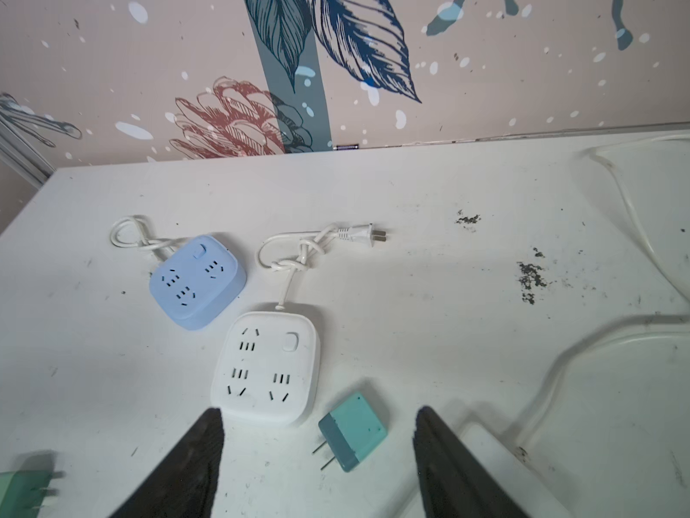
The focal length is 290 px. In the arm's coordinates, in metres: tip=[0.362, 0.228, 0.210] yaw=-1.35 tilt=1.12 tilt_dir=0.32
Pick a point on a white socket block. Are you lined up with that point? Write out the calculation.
White socket block: pixel (268, 367)
Going straight down, the gripper lands at: (360, 458)
Gap right in the image ≈ -0.080 m
Gap up in the image ≈ 0.069 m
Image right, in the arm's axes = (cos(yaw), sin(yaw)) = (cos(-1.35), sin(-1.35)) = (0.219, -0.976)
Image up, in the arm's axes = (-sin(yaw), cos(yaw)) = (0.976, 0.219)
Move = gap right × image right + gap up × image up = -0.080 × (0.219, -0.976) + 0.069 × (0.976, 0.219) = (0.050, 0.093) m
New position = tip + move = (0.362, 0.228) + (0.050, 0.093) = (0.412, 0.321) m
Distance to move = √(0.050² + 0.093²) = 0.106 m
Lined up (within 0.02 m)? 0.106 ≥ 0.02, so no
